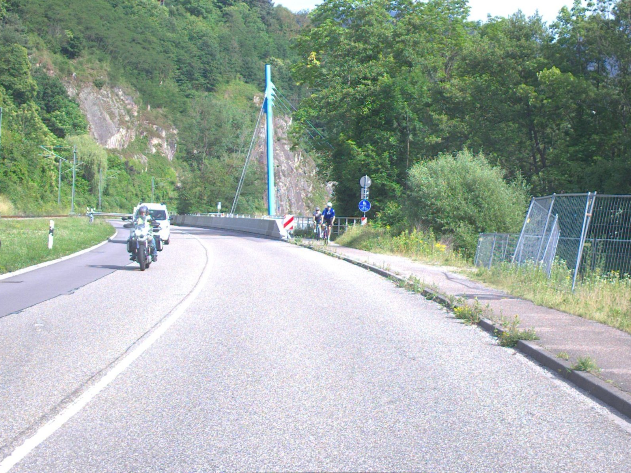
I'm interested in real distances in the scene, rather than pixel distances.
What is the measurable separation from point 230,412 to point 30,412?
1516 mm

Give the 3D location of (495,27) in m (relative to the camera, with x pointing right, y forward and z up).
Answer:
(10.38, 77.92, 11.98)

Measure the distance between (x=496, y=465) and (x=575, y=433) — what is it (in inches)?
52.6

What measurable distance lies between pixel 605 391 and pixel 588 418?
3.96 ft

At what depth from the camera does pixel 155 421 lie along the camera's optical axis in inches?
388

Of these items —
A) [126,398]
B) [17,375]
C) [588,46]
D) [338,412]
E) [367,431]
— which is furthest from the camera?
[588,46]

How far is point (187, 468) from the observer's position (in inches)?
318

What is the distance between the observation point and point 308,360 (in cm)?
1397

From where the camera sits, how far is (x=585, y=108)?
69340 millimetres

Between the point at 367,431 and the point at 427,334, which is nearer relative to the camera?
the point at 367,431

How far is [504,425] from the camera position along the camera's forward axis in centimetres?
970

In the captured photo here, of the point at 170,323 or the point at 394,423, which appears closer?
the point at 394,423

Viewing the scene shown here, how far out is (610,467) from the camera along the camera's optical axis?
8.15 meters

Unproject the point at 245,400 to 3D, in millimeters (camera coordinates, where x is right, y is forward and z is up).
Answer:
(-565, 10968, -1324)

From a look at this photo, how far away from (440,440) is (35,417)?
305 centimetres

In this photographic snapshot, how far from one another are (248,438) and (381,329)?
856cm

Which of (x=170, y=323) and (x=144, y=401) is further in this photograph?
(x=170, y=323)

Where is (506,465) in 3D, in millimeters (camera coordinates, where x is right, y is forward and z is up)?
(1164, 8242, -1389)

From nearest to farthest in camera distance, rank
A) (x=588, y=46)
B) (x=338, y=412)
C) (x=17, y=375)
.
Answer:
(x=338, y=412) < (x=17, y=375) < (x=588, y=46)

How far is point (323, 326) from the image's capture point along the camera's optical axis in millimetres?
17861

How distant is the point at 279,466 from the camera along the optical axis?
8.07 m

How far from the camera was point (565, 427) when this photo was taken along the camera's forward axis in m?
9.61

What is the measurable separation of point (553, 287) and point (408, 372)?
13.2 meters
